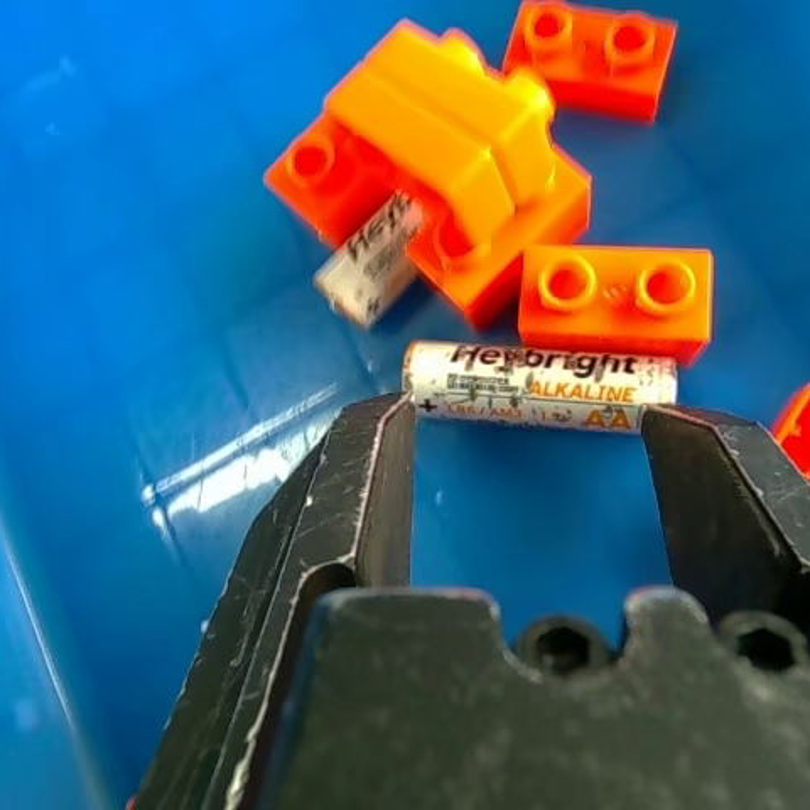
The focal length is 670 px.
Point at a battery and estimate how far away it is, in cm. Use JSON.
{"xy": [540, 385], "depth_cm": 11.7}
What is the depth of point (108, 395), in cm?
13.6
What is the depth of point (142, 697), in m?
0.12
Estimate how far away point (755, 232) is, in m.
0.13
